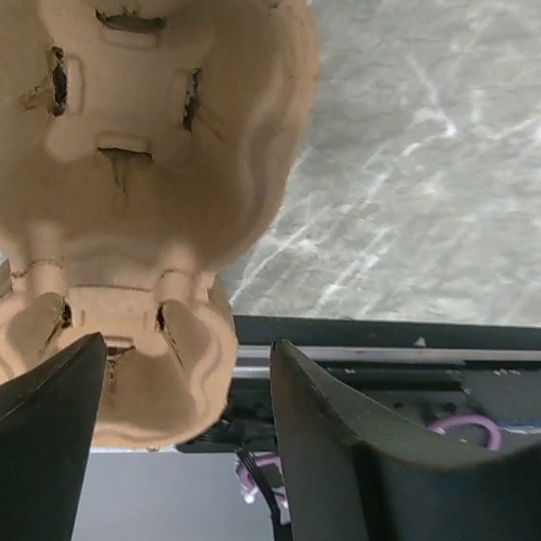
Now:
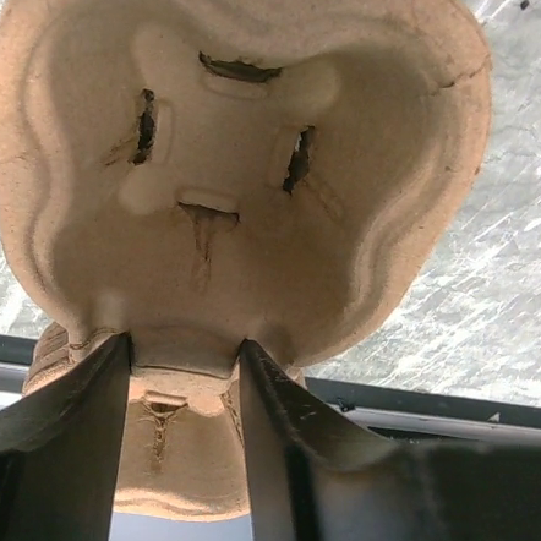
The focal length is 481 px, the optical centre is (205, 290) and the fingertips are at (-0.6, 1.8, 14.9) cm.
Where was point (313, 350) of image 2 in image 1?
[220, 256]
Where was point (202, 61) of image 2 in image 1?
[99, 19]
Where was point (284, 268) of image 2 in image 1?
[192, 195]
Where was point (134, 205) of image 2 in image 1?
[59, 153]
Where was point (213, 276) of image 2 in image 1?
[131, 205]
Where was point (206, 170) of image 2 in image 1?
[116, 115]
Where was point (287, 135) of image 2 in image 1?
[179, 78]
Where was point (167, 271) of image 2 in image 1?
[91, 205]
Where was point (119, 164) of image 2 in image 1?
[38, 111]
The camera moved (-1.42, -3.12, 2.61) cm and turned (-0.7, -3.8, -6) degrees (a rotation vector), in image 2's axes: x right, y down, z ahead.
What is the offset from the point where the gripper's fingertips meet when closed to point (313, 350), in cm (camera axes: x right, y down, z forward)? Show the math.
In image 1: (220, 256)
Lens distortion: small
Corrected for the turn = (220, 256) rotated by (0.7, 3.8, 6) degrees = (256, 253)
Disparity in y = 253 - 350 = -97 px
Pixels from centre = 253 - 290 = -37 px
Depth = (focal length · move down - pixels from centre · move ahead) / disparity = (481 · (-3.12) - (-37) · 2.61) / (-97) = (-1500.72 - (-96.57)) / (-97) = -1404.15 / (-97) = 14.5 cm
Right of the camera = (x - centre x) · depth / focal length = (313 - 205) · 14.5 / 481 = 3.3 cm
Down from the camera = (y - centre y) · depth / focal length = (350 - 290) · 14.5 / 481 = 1.8 cm
Offset = (right, down, depth) - fingertips = (3.3, 1.8, 14.5) - (-0.6, 1.8, 14.9) = (3.9, 0.0, -0.4) cm
If I closed now, would that point be between the fingertips? maybe
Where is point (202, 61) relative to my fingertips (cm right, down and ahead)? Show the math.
In image 1: (99, 19)
Lens distortion: small
Corrected for the turn = (99, 19) rotated by (0.7, 3.8, 6) degrees = (160, 6)
Disparity in y = 6 - 61 = -55 px
Pixels from centre = 6 - 290 = -284 px
Depth = (focal length · move down - pixels from centre · move ahead) / disparity = (481 · (-3.12) - (-284) · 2.61) / (-55) = (-1500.72 - (-741.24)) / (-55) = -759.48 / (-55) = 13.8 cm
Right of the camera = (x - centre x) · depth / focal length = (202 - 205) · 13.8 / 481 = -0.1 cm
Down from the camera = (y - centre y) · depth / focal length = (61 - 290) · 13.8 / 481 = -6.6 cm
Offset = (right, down, depth) - fingertips = (-0.1, -6.6, 13.8) - (-0.6, 1.8, 14.9) = (0.5, -8.4, -1.1) cm
If I closed now, would that point be between the fingertips? no
